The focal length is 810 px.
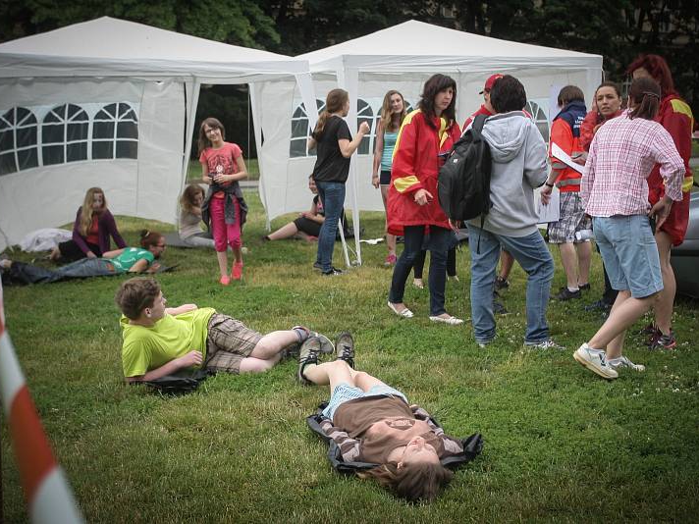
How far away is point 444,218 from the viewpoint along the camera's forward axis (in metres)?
6.59

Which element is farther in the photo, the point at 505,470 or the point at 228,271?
the point at 228,271

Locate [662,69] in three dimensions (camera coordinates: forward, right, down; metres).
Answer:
(5.52, 2.15, -1.32)

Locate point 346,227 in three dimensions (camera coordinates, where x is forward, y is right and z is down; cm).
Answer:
(1203, -5, -52)

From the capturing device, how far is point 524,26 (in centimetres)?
2966

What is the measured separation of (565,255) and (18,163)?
25.8ft

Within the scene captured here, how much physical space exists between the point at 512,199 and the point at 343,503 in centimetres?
278

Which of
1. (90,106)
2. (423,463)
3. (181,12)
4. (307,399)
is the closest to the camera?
(423,463)

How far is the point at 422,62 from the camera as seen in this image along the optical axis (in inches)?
402

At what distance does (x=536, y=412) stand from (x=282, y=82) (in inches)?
353

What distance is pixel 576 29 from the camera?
28241 millimetres

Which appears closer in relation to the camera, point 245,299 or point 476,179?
point 476,179

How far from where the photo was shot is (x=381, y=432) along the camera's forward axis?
3947 mm

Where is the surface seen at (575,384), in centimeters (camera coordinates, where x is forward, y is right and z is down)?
(514, 144, 78)

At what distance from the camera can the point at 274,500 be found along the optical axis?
3.70 m

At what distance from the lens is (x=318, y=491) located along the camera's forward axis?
3.78m

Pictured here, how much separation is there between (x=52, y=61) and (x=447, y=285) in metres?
4.91

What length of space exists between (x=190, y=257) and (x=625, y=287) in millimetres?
6673

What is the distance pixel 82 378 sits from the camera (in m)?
5.67

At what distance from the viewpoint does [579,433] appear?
4.37m

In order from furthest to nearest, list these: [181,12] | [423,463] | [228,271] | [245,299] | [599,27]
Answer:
[599,27] → [181,12] → [228,271] → [245,299] → [423,463]

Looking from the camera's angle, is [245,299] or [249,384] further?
[245,299]

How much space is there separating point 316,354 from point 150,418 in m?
1.21
